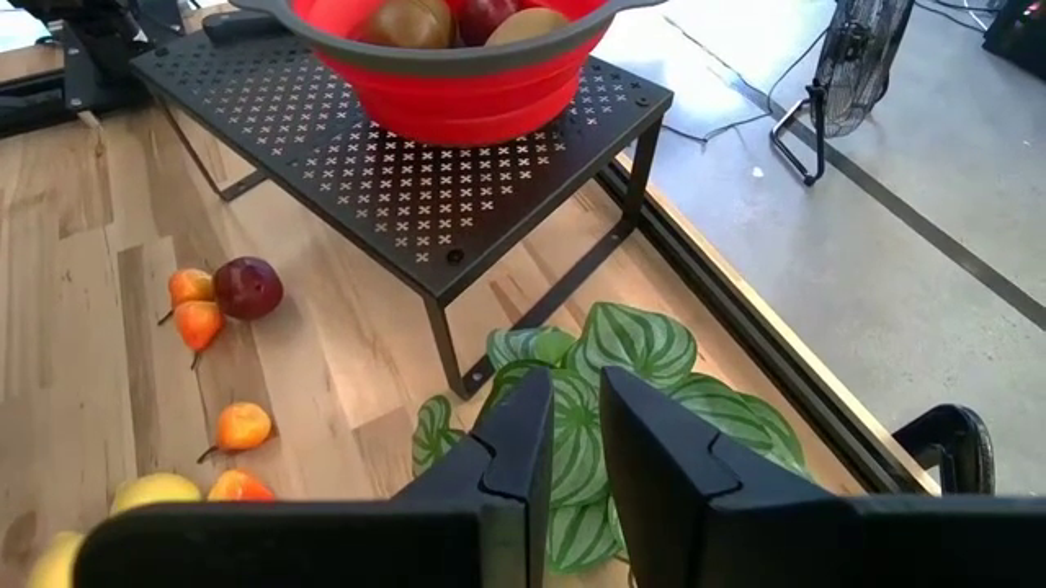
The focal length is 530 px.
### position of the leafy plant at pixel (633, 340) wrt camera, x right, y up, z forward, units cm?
(4.5, -2.1, 23.9)

